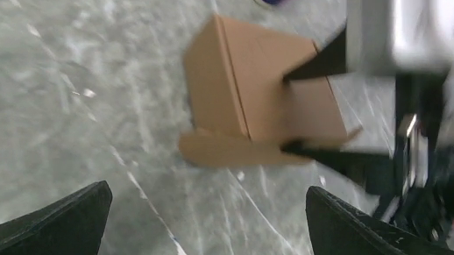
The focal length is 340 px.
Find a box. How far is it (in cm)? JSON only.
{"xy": [247, 112], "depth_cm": 23.6}
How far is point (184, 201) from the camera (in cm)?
27.0
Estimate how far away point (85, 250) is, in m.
0.124
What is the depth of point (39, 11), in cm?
24.6
